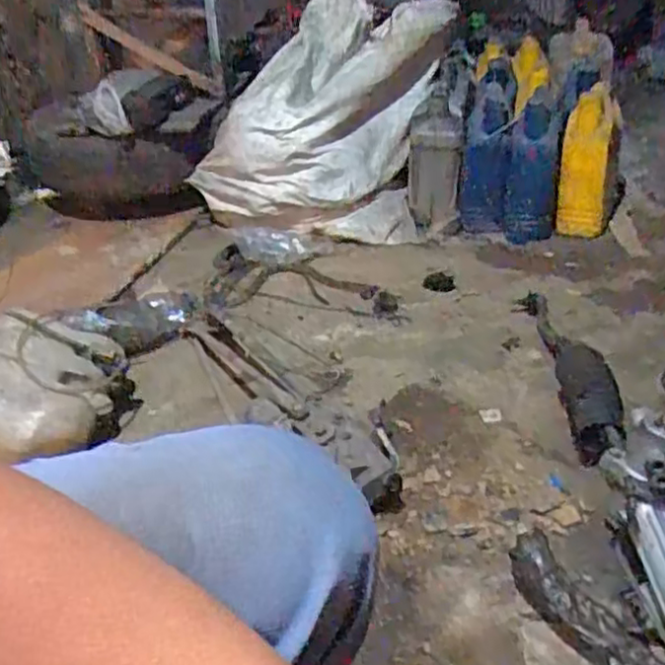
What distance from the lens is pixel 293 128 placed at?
4.660ft

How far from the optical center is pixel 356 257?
1526 millimetres

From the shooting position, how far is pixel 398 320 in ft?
4.294

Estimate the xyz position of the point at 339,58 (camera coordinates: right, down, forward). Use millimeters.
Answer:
(17, -654, 1668)

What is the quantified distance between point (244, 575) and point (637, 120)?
95.27 inches

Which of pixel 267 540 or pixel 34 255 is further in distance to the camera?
pixel 34 255

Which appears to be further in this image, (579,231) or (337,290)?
(579,231)

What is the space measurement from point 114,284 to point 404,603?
103.2cm

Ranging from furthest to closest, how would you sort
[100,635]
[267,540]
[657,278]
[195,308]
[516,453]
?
1. [657,278]
2. [195,308]
3. [516,453]
4. [267,540]
5. [100,635]

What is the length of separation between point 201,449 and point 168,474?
1.8cm

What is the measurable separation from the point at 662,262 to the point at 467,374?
53.5cm

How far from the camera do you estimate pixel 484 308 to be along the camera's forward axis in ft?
4.387

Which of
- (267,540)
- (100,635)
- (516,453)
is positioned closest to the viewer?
(100,635)

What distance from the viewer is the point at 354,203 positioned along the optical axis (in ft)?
4.991

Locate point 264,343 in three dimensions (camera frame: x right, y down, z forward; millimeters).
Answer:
(-122, 20, 1241)

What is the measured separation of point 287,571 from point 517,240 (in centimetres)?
143.1

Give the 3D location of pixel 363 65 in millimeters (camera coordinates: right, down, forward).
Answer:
(66, -578, 1515)

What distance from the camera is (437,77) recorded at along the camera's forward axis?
5.412 feet

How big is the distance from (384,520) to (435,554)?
79mm

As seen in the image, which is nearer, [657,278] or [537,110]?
[657,278]

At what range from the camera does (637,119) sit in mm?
2310

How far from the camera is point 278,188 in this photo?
1.447 m

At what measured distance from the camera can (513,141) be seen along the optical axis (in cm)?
160.1
